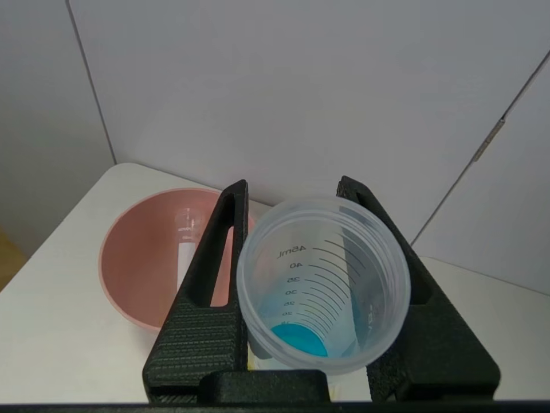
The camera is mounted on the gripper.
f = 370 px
point column 99, row 132 depth value: 47 cm.
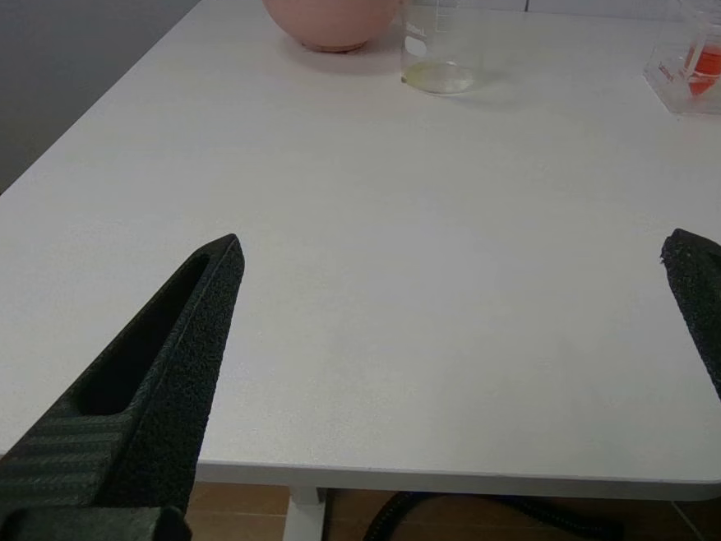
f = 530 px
point column 291, row 169 depth value: 38 cm.
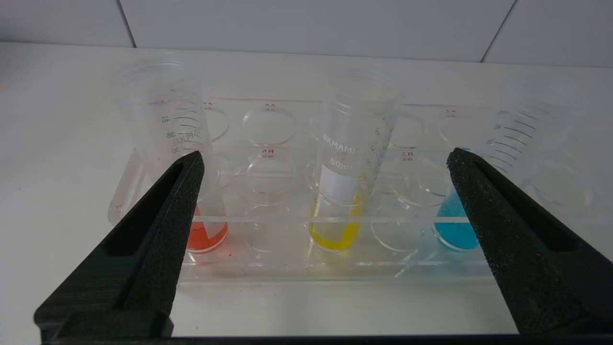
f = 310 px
point column 274, row 128 depth value: 28 cm.
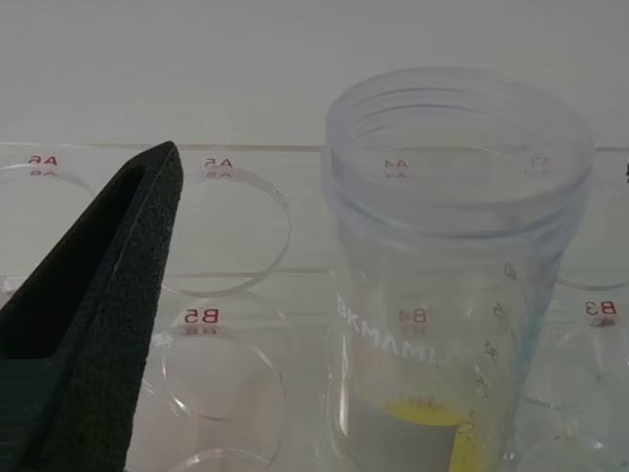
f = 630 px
point column 568, row 11 depth value: 41 cm.
